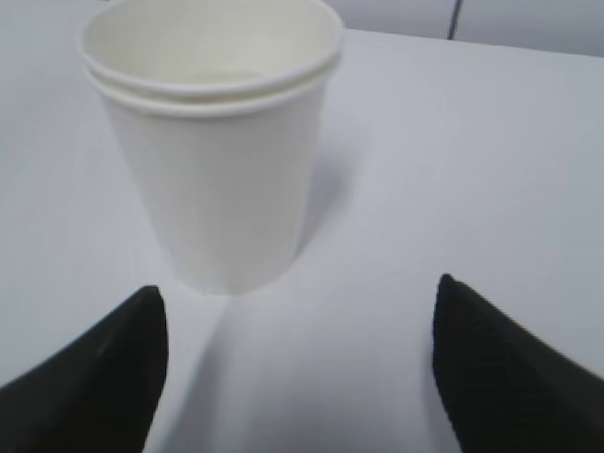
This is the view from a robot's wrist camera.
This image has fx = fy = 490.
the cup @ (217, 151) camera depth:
13cm.
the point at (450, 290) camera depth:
11cm.
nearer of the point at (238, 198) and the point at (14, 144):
The point at (238, 198).
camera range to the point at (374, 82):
30cm.
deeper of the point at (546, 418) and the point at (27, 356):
The point at (27, 356).
